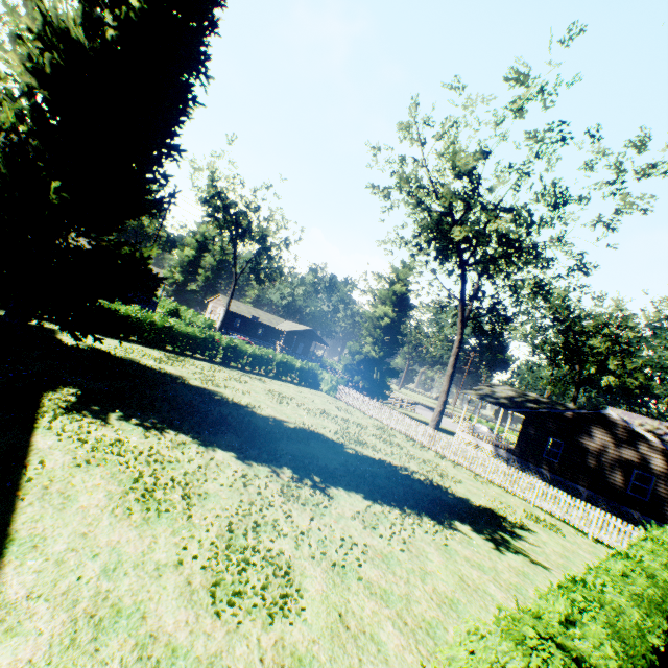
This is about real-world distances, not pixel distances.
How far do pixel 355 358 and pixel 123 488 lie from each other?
30089mm

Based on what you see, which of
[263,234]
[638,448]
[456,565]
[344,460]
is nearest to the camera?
[456,565]

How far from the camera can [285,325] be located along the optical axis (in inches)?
2655

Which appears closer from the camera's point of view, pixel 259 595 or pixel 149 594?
pixel 149 594

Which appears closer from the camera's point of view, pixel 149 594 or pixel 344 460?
pixel 149 594

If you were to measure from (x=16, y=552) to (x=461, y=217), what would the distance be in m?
24.7

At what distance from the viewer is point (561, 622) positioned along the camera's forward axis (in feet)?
14.5

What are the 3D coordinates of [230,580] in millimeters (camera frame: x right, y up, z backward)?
(-1662, -3949, -5344)

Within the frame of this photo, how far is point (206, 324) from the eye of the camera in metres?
42.4

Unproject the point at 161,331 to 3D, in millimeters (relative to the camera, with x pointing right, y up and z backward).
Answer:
(-12235, 185, -23656)

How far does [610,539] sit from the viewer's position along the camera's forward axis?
632 inches

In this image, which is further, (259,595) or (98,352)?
(98,352)

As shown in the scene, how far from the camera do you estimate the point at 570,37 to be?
16.4 m

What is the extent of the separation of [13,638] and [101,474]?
142 inches

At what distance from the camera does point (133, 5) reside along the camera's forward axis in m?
12.3

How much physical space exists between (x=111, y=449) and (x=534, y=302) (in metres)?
51.7

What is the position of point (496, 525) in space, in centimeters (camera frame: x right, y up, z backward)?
(599, -707, -1234)

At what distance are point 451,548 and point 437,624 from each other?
3.54m

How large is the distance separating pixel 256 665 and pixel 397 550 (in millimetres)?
4804

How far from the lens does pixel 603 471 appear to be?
893 inches

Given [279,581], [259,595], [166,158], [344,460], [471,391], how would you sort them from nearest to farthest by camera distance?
[259,595]
[279,581]
[344,460]
[166,158]
[471,391]

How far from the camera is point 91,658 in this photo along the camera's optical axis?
3.62m

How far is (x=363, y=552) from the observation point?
7453 millimetres
